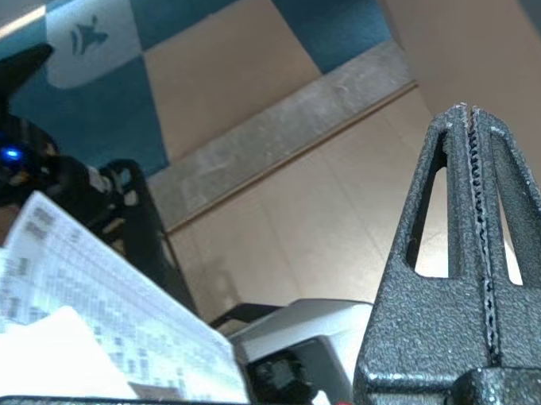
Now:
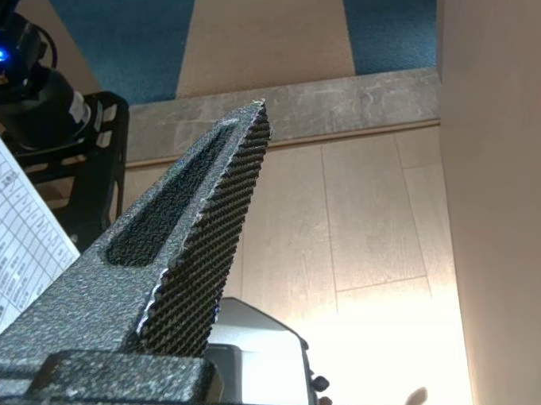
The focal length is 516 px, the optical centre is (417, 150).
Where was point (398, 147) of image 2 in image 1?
[388, 120]
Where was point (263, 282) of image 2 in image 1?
[320, 284]
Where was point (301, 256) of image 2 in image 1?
[344, 249]
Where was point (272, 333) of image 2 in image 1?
[346, 311]
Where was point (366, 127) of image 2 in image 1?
[352, 115]
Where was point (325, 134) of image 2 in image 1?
[318, 137]
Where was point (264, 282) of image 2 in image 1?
[322, 284]
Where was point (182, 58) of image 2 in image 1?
[159, 127]
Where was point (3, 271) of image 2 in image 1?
[105, 311]
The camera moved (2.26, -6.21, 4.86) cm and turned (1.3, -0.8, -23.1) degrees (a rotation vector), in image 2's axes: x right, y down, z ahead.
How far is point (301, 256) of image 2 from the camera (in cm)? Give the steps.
Match in image 1: (344, 249)
Lens distortion: small
With the camera's turn undone = (344, 249) rotated by (-1.3, 0.8, 23.1) degrees = (316, 225)
Parallax in y = 225 - 256 = -31 px
Pixels from centre = 225 - 150 = 75 px
Depth = (focal length × move down - pixels from centre × move ahead) / parallax = (516 × (-6.21) - 75 × 4.86) / (-31) = (-3204.36 - 364.5) / (-31) = -3568.86 / (-31) = 115.1 cm
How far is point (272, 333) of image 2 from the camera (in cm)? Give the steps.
Match in image 1: (346, 311)
Lens distortion: small
With the camera's turn undone = (346, 311) rotated by (-1.3, 0.8, 23.1) degrees = (293, 284)
Parallax in y = 284 - 333 = -49 px
Pixels from centre = 284 - 150 = 134 px
Depth = (focal length × move down - pixels from centre × move ahead) / parallax = (516 × (-6.21) - 134 × 4.86) / (-49) = (-3204.36 - 651.24) / (-49) = -3855.6 / (-49) = 78.7 cm
